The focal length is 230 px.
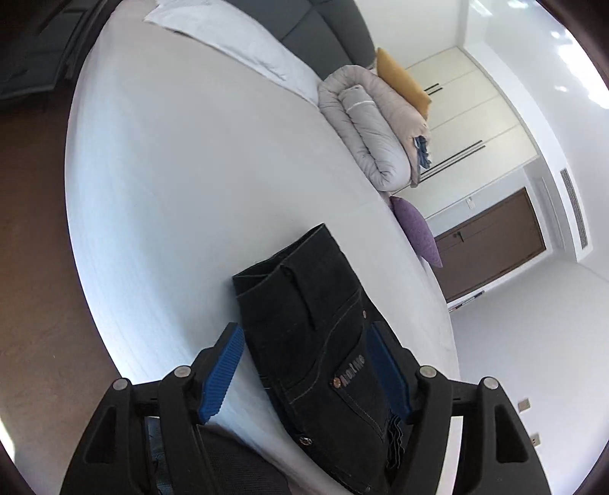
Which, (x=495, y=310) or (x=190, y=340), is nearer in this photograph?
(x=190, y=340)

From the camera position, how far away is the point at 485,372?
5.069 ft

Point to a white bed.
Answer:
(171,171)

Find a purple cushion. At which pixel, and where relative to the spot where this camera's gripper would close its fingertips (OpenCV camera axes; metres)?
(418,232), offset (0.591, -0.211, 1.024)

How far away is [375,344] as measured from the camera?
0.322 feet

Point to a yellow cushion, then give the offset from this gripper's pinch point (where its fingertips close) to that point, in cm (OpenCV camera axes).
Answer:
[403, 79], offset (48.8, -98.2, 72.4)

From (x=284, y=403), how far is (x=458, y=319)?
3.281 m

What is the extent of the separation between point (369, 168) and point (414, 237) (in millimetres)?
438

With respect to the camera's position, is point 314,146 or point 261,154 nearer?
point 261,154

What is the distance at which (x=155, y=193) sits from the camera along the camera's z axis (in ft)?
0.592

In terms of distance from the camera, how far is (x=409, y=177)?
1.182m

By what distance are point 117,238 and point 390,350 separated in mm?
194

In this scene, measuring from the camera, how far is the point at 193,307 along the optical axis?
0.550ft

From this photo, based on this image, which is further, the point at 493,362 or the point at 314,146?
the point at 493,362

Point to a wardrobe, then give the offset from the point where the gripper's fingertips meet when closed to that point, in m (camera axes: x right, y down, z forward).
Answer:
(472, 114), offset (1.860, -1.744, 1.630)

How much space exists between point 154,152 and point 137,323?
179 millimetres

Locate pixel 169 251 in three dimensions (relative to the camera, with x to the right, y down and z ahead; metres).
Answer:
(-0.114, -0.012, 0.172)

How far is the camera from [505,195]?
220.3 cm

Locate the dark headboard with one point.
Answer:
(327,27)

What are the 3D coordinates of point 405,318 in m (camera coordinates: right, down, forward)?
(0.233, 0.127, 0.523)

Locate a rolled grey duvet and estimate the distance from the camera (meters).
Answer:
(373, 129), 0.970 meters

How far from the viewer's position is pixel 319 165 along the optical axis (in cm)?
55.8

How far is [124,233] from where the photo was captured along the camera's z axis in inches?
5.66
